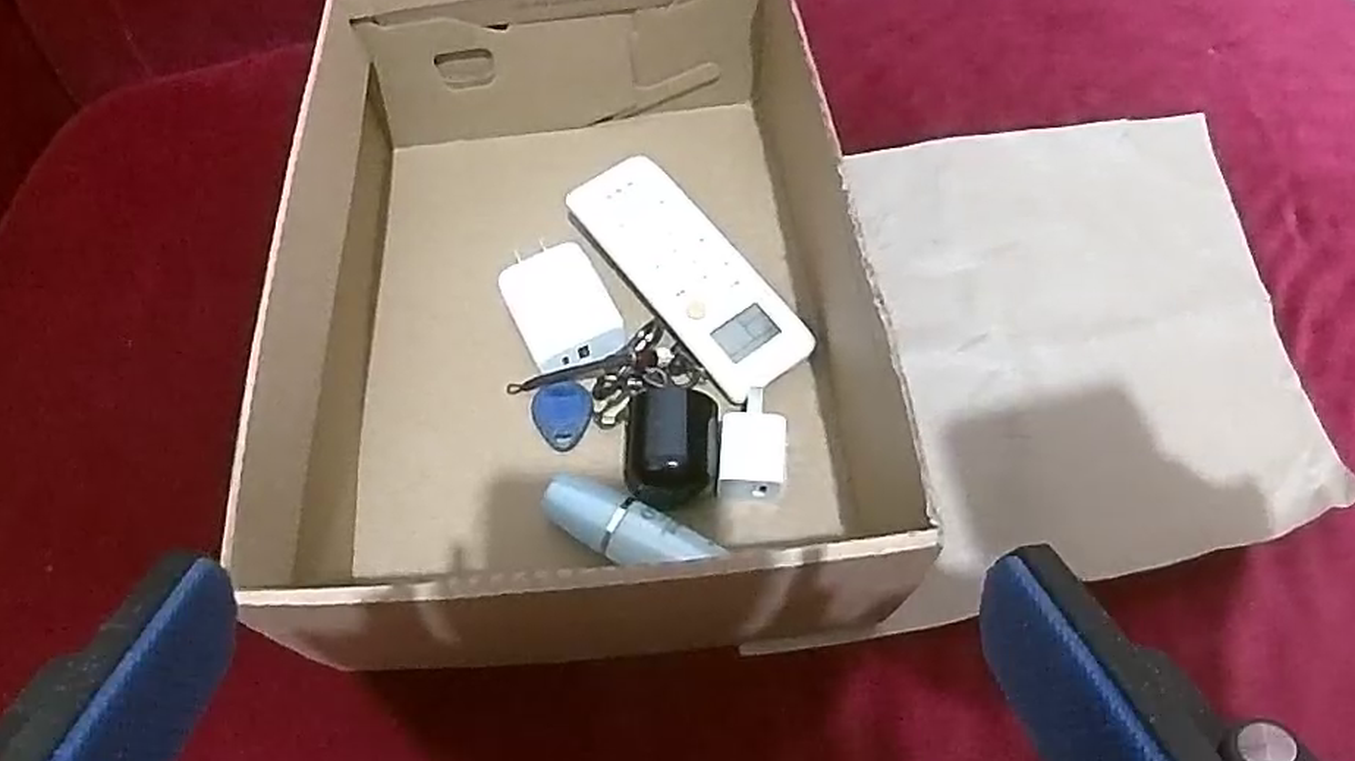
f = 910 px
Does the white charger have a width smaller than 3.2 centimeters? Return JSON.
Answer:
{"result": false}
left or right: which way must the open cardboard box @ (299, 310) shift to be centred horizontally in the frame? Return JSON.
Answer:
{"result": "right"}
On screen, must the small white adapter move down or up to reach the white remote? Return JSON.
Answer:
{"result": "up"}
